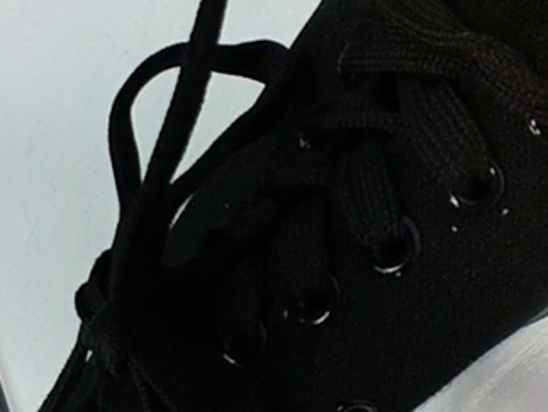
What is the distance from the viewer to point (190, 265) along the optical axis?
0.109m

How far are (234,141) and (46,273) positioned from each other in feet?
0.540

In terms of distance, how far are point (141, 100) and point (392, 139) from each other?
0.149 meters

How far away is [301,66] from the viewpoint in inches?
4.99

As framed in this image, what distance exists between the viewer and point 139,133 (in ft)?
0.718

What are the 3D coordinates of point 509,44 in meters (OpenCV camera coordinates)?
(0.037, -0.025, 0.084)

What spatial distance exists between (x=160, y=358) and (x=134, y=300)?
1.2cm

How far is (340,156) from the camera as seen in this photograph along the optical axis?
0.100 metres

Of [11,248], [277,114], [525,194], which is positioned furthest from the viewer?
[11,248]

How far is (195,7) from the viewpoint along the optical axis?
8.14 inches

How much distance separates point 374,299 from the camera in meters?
0.093

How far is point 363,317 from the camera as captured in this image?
0.094 metres

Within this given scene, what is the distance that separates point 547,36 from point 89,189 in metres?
0.199

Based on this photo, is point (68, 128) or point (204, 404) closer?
point (204, 404)

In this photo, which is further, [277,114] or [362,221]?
[277,114]

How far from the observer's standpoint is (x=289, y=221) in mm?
101

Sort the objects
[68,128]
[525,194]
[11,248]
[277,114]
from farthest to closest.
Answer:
1. [11,248]
2. [68,128]
3. [277,114]
4. [525,194]

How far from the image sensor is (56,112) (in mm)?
268

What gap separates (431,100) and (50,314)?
0.213 m

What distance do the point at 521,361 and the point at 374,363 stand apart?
1.82 inches

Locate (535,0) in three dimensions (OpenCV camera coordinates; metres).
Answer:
(0.042, -0.033, 0.083)

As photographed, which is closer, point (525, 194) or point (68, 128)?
point (525, 194)

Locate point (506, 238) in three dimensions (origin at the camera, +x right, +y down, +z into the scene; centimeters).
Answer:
(3.5, 0.5, 8.4)
